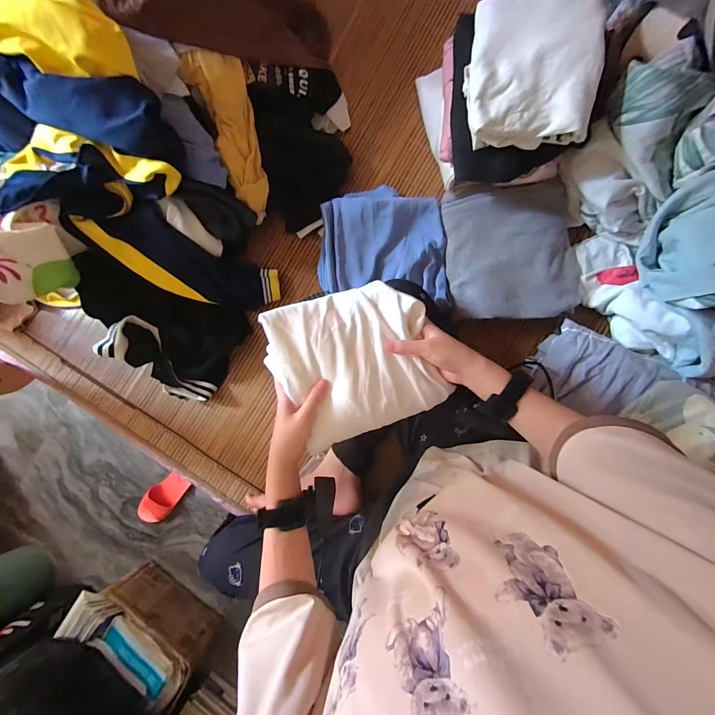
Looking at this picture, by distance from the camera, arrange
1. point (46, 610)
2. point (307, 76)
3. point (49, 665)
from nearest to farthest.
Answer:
point (307, 76) < point (49, 665) < point (46, 610)

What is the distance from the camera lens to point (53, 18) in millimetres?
439

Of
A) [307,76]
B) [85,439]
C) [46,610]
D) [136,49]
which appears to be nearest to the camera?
[136,49]

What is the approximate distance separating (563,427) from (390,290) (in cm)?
26.5

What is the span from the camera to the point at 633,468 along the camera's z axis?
269mm

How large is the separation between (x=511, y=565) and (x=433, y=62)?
0.86 m

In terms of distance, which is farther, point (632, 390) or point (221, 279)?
point (221, 279)

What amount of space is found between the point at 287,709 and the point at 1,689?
0.92 meters

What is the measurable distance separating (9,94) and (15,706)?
3.881ft

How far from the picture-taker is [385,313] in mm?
455

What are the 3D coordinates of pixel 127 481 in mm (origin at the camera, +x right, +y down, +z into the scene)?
(-765, 412, 1098)

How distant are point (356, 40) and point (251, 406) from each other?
805 millimetres

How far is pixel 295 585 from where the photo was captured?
375 mm

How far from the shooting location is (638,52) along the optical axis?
538mm

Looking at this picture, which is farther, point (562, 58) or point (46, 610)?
point (46, 610)

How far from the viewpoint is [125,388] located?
0.70 meters

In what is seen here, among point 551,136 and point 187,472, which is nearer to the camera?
point 551,136

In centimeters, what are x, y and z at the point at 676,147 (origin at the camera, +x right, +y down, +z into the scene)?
(47.7, -31.4, 49.2)

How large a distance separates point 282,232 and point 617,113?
58.7 cm

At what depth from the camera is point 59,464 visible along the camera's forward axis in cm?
112.6

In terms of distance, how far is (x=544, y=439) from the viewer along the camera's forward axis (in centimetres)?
37.4

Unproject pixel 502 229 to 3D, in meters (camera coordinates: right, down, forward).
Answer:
(0.264, -0.235, 0.602)

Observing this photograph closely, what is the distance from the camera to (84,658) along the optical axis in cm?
79.0
